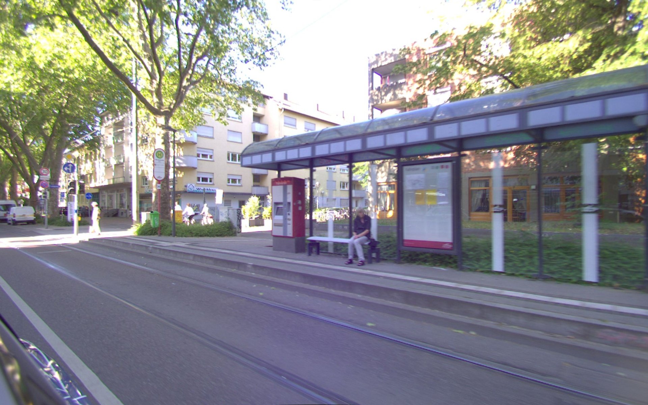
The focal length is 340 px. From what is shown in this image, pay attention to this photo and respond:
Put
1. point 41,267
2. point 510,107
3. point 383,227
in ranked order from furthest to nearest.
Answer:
1. point 383,227
2. point 41,267
3. point 510,107

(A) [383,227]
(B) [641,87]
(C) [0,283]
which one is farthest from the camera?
(A) [383,227]

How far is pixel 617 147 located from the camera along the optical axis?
10.9 meters

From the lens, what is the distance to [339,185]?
54.5 m

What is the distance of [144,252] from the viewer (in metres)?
10.6

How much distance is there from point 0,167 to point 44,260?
64.1 m

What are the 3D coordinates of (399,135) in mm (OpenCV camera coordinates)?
(1399, -1114, 5832)

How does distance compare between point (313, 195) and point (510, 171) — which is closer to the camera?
point (510, 171)

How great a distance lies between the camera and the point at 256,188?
46.7 meters

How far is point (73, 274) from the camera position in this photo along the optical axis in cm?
808

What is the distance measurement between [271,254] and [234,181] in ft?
116

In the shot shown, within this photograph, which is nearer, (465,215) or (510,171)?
(510,171)

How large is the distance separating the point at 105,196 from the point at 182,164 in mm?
26852

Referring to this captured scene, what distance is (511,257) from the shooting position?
6.16 m

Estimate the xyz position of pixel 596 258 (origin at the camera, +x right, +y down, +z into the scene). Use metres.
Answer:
(4.80, 0.95, 5.81)

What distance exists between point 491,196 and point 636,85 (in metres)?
2.57

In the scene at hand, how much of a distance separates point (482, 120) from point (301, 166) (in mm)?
4690

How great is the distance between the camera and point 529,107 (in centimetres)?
456

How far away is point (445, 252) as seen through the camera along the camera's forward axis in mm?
6549

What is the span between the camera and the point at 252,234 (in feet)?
65.3

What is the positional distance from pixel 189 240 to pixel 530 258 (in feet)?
39.1

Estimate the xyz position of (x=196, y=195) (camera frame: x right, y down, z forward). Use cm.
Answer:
(-1381, -58, 3785)

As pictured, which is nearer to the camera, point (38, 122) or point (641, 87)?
point (641, 87)
